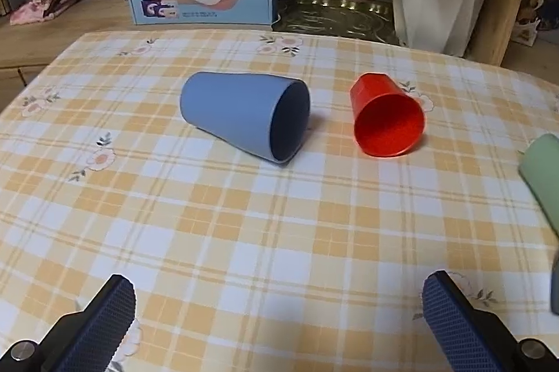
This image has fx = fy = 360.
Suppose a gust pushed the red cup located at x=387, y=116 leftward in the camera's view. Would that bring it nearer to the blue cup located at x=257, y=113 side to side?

Yes.

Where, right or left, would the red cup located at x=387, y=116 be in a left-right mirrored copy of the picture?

Left.

